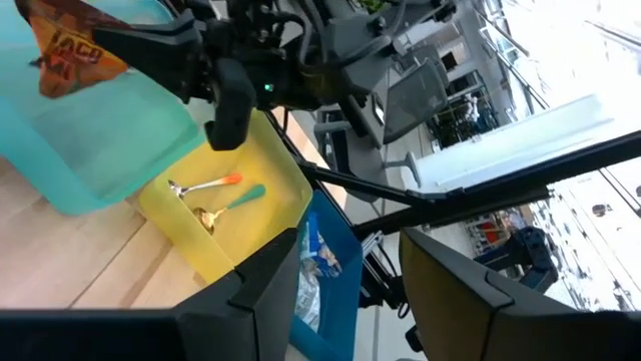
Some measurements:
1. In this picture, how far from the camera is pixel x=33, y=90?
The camera sees pixel x=33, y=90 at a depth of 32.3 centimetres.
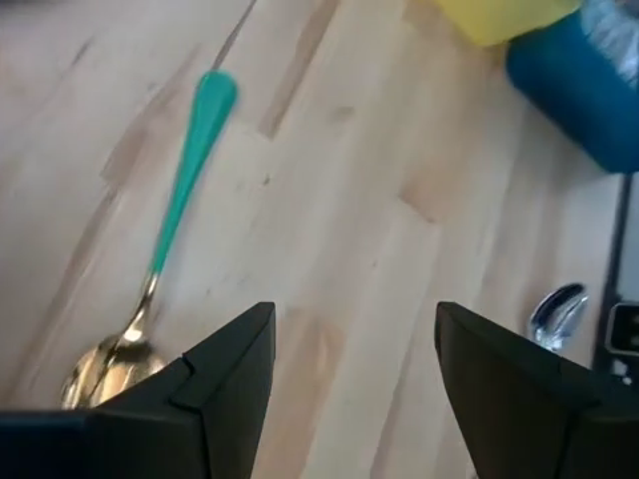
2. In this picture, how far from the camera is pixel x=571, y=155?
The camera sees pixel x=571, y=155 at a depth of 37.6 centimetres.
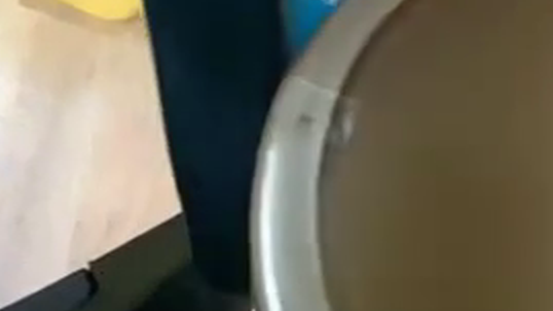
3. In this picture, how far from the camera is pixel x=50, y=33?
The camera sees pixel x=50, y=33 at a depth of 32.6 centimetres.
